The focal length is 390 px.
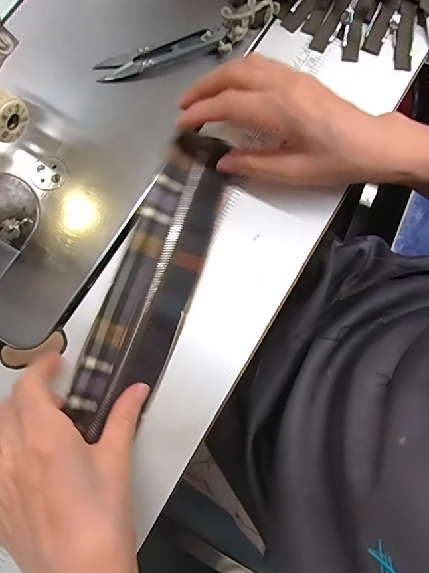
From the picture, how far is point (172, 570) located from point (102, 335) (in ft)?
2.29

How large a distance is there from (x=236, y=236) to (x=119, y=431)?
151 millimetres

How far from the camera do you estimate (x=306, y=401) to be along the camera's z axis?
0.33m

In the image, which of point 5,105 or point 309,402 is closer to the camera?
point 5,105

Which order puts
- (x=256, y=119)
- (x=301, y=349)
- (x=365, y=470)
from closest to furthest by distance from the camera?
(x=365, y=470) < (x=256, y=119) < (x=301, y=349)

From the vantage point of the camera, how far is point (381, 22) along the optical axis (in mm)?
319

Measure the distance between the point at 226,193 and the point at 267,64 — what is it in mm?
87

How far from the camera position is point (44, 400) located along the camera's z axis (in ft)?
0.69

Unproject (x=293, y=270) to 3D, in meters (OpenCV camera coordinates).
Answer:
(0.058, -0.012, 0.286)

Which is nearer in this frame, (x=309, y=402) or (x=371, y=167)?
(x=371, y=167)

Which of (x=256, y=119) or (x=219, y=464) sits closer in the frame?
(x=256, y=119)

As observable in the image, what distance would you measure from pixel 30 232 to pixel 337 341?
264mm

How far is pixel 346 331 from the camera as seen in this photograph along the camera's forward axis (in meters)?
0.35

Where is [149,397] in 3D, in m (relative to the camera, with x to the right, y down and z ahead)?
(-0.043, 0.073, 0.260)

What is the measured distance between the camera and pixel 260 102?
0.23 metres

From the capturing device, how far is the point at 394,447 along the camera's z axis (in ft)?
0.65

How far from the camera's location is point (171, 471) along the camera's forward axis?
0.832 feet

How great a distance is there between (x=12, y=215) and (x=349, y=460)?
0.906 feet

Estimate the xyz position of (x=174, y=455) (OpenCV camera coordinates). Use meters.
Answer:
(-0.026, 0.111, 0.258)

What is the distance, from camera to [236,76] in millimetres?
249

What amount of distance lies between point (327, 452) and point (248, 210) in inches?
7.29

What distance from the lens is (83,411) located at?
10.12 inches

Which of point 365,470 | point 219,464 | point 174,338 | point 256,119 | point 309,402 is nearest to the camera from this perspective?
point 365,470
